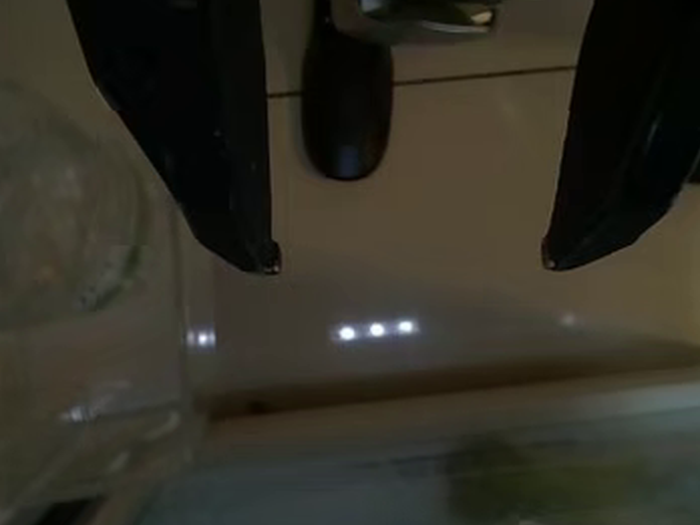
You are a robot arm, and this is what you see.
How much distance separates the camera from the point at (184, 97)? 78 millimeters.
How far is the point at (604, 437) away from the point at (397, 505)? 181 millimeters.
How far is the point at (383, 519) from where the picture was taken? 483 millimeters.
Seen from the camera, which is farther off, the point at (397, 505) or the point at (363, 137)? The point at (363, 137).
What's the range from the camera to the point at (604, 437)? 583 millimeters.
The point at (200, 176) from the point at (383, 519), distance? 434 millimeters.
